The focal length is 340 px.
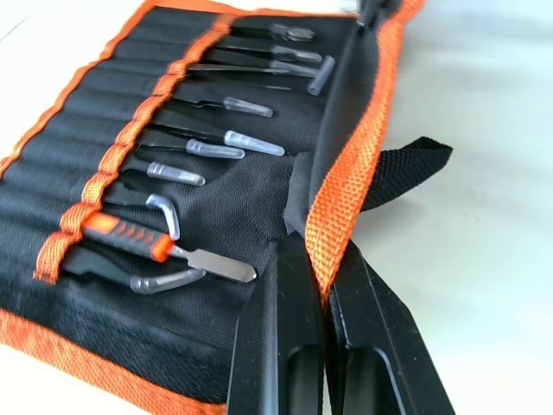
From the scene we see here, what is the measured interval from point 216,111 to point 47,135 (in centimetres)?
9.5

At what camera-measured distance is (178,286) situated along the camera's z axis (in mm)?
121

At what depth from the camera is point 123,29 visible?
9.50 inches

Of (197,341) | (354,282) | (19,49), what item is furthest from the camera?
(19,49)

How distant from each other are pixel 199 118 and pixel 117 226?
0.227 ft

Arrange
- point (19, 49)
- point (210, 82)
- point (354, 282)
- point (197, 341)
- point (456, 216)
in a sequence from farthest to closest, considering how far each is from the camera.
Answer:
point (19, 49), point (210, 82), point (456, 216), point (197, 341), point (354, 282)

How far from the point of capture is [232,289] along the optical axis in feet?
0.38

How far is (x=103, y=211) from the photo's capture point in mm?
146

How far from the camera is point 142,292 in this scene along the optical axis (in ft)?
0.40

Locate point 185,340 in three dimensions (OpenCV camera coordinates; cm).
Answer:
(-2.9, 4.2, 10.8)

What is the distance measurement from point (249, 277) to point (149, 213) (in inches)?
2.12

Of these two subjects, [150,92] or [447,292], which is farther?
[150,92]

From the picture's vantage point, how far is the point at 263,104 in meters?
0.17

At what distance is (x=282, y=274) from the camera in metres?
0.07

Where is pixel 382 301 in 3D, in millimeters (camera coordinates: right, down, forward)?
(20, 18, 65)

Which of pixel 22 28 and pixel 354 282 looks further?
pixel 22 28

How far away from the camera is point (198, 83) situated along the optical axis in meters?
0.19

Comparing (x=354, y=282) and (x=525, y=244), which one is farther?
(x=525, y=244)

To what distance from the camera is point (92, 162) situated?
16.4cm

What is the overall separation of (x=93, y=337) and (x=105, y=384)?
0.054 ft

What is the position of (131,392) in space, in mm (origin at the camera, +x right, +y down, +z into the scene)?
(-44, 56, 103)

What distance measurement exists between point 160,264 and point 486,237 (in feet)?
0.42

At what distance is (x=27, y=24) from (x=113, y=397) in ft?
1.09
